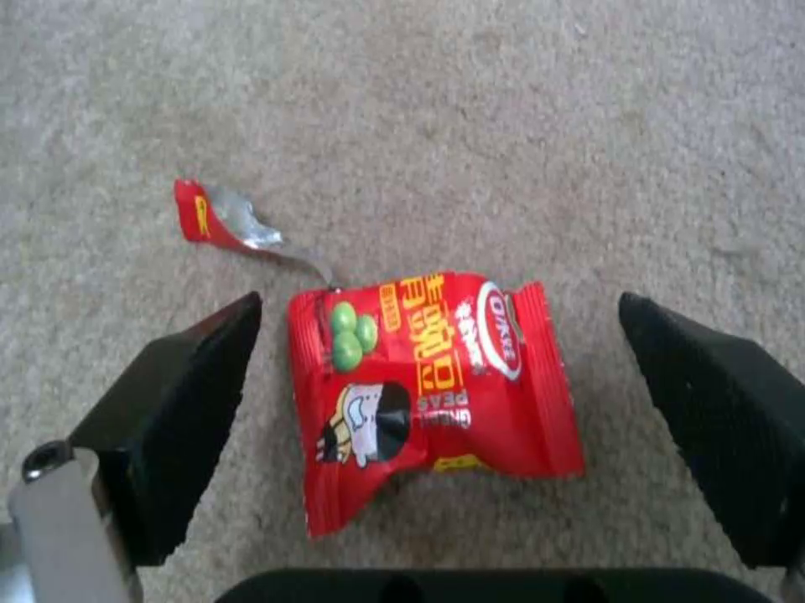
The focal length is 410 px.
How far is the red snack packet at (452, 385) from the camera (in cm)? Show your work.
Physical size ≈ 7.4 cm
Edges: (297, 417), (562, 363)
Apparent size = √((562 - 297)² + (417 - 363)²) = 270 px
Distance = focal length × physical size / apparent size = 410 × 7.4 / 270 = 11.2 cm
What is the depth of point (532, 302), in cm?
11.9
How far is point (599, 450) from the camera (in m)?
0.123
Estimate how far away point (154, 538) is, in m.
0.072
